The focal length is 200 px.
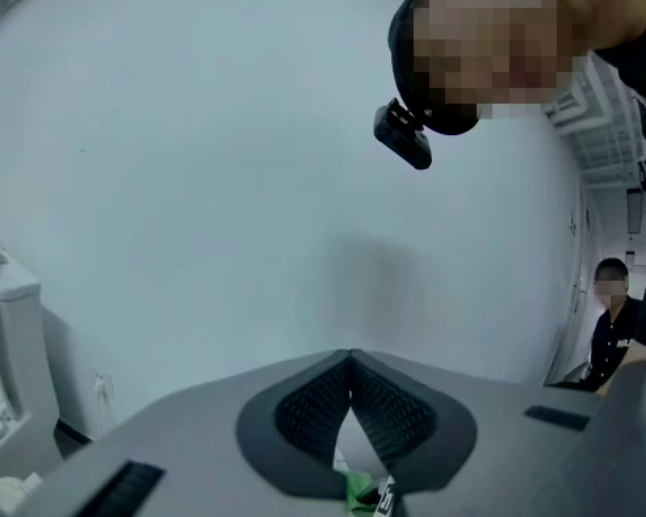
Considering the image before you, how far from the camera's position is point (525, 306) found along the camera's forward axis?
30.2 cm

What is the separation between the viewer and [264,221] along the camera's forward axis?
297 millimetres

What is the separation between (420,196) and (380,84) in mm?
233

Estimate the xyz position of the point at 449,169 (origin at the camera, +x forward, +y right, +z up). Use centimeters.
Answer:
(29.2, 22.3, 15.9)

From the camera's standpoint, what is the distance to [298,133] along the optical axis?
29.4 cm

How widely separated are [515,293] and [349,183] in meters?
0.41

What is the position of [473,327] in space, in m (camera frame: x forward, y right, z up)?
(0.303, 0.282, -0.134)

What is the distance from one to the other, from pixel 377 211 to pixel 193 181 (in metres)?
0.31

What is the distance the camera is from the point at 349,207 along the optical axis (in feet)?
0.97

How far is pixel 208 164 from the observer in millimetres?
295

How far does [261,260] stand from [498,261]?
430 mm

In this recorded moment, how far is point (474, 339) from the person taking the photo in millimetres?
305

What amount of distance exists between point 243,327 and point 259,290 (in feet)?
0.22

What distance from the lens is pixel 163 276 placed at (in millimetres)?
301

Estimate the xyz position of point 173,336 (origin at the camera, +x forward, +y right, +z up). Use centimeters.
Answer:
(30.4, -27.0, -14.0)

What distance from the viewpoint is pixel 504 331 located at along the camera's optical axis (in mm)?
305

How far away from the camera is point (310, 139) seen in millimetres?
294

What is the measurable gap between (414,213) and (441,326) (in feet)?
0.67
